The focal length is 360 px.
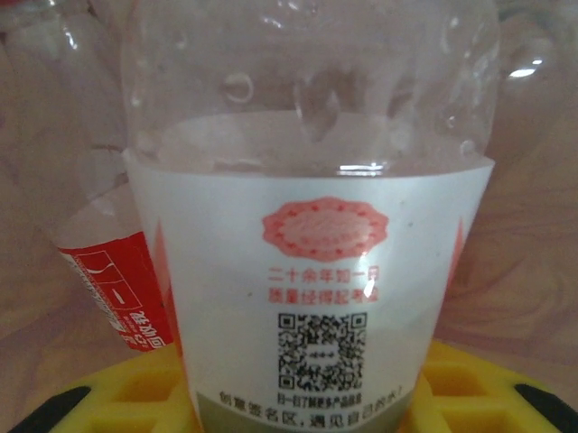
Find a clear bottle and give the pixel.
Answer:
(307, 271)

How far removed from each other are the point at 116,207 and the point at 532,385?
0.375 feet

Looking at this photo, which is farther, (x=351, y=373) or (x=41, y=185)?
(x=41, y=185)

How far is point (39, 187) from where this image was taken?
0.114m

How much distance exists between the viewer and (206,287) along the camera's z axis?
0.050 metres

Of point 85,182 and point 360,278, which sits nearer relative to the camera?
point 360,278

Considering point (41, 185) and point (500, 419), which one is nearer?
point (500, 419)

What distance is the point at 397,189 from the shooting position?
0.046m

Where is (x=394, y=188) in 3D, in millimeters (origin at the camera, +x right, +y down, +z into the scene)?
(13, -4, 46)

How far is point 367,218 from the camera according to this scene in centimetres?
4.6

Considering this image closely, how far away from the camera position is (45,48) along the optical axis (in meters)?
0.101

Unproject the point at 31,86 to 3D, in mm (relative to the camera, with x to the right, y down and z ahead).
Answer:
(-79, -39, 105)

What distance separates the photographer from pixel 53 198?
11.4 cm

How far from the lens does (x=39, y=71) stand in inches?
4.06

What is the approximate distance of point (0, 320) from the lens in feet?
0.719

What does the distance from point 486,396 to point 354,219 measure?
0.041m

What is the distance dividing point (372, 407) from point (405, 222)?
0.028m
